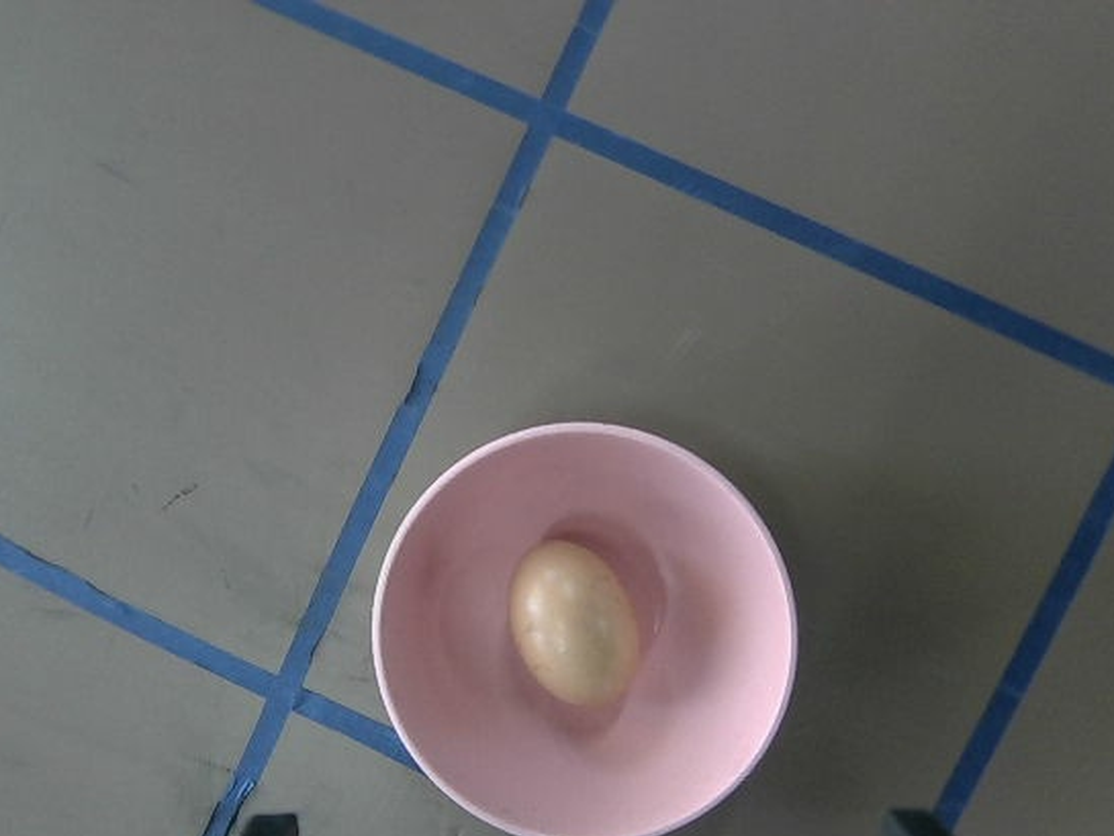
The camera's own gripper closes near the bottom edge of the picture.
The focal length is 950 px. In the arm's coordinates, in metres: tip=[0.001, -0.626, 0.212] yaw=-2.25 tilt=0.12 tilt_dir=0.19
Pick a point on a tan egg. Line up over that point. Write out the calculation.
Tan egg: pixel (571, 608)
Going straight down, the gripper lands at: (592, 645)
Gap right in the image ~ -0.008 m
Gap up in the image ~ 0.013 m
Image right, in the arm's axes = (cos(yaw), sin(yaw)) = (cos(-2.25), sin(-2.25)) = (-0.628, -0.778)
Image up, in the arm's axes = (-sin(yaw), cos(yaw)) = (0.778, -0.628)
Move = gap right * image right + gap up * image up = -0.008 * (-0.628, -0.778) + 0.013 * (0.778, -0.628) = (0.015, -0.002) m
Goal = tip + move = (0.001, -0.626) + (0.015, -0.002) = (0.016, -0.628) m
Length of the move = sqrt(0.015**2 + (-0.002)**2) = 0.015 m
Lined up before the move (within 0.02 m)? 0.015 < 0.02, so yes
